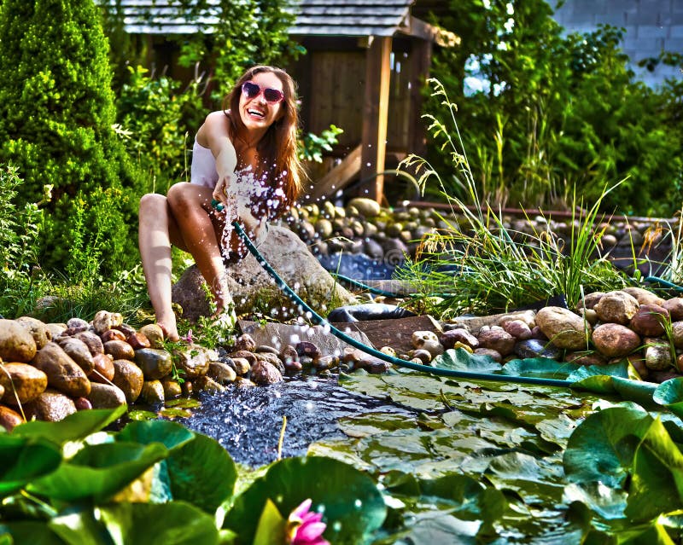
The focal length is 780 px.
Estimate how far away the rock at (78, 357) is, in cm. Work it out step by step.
Endpoints: (61, 338), (92, 370)
Real size ~ 14.9 cm
Size in the image = sqrt((92 - 61)**2 + (370 - 338)**2) = 45 px
Depth = focal length * real size / size in the image = 780 * 14.9 / 45 = 258.3 cm
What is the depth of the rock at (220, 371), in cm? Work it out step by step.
Endpoints: (209, 365), (236, 379)
Real size ~ 12.1 cm
Size in the image = sqrt((236 - 209)**2 + (379 - 365)**2) = 30 px
Depth = focal length * real size / size in the image = 780 * 12.1 / 30 = 314.6 cm
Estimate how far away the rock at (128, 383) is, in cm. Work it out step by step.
Endpoints: (128, 360), (128, 403)
Real size ~ 15.0 cm
Size in the image = 403 - 360 = 43 px
Depth = focal length * real size / size in the image = 780 * 15.0 / 43 = 272.1 cm
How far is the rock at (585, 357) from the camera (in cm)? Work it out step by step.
Endpoints: (564, 359), (605, 359)
Real size ~ 19.2 cm
Size in the image = 605 - 564 = 41 px
Depth = focal length * real size / size in the image = 780 * 19.2 / 41 = 365.3 cm
